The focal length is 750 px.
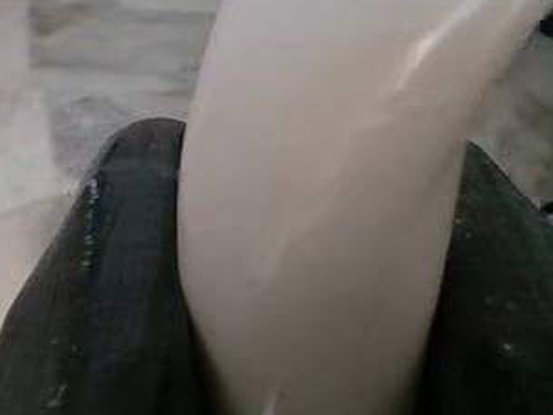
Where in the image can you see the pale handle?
(337, 169)

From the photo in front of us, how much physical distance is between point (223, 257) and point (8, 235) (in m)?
1.041

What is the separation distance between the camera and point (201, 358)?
63mm

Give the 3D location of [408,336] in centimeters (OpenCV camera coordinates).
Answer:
(1.1, 1.0, 6.3)

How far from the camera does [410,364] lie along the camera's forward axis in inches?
2.56

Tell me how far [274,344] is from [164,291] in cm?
1.0

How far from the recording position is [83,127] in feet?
3.947

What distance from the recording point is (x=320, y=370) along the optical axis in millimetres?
63

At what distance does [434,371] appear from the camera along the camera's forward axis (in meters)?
0.065

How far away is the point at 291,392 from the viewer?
0.211ft

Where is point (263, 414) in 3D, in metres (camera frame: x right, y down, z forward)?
(-0.001, 0.018, 0.065)

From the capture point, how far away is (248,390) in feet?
0.210

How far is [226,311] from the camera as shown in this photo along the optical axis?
2.37 inches

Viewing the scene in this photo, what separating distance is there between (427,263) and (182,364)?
0.021 m
